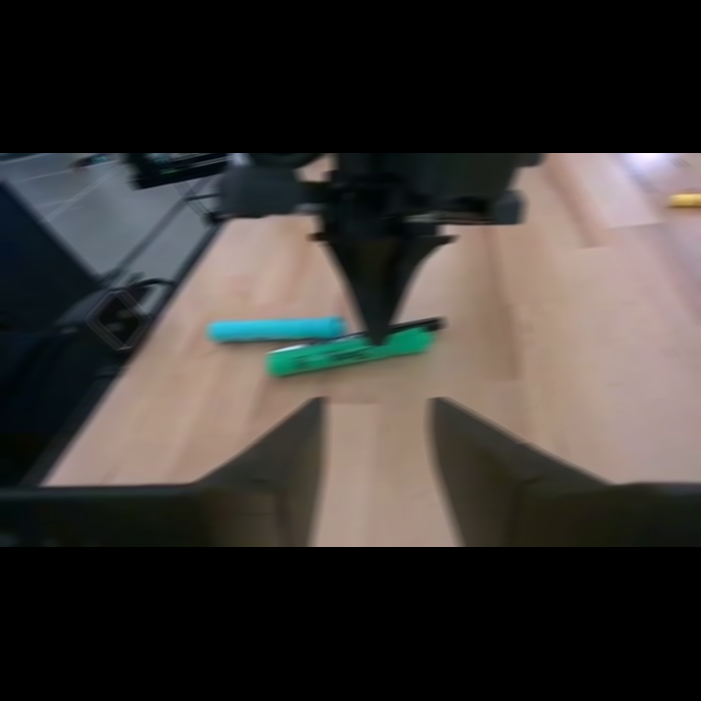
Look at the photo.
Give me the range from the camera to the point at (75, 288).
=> 1.992 meters
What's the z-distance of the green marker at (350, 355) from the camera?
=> 0.261 meters
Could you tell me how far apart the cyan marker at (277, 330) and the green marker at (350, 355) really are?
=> 0.071 meters
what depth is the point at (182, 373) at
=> 0.301 meters
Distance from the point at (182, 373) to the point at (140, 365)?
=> 0.052 meters
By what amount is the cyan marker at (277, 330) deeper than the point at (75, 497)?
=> 0.259 meters
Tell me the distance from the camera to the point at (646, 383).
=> 0.207 meters
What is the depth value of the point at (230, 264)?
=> 0.406 meters
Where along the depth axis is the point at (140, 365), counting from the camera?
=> 0.321 meters
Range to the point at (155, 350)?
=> 0.330 meters
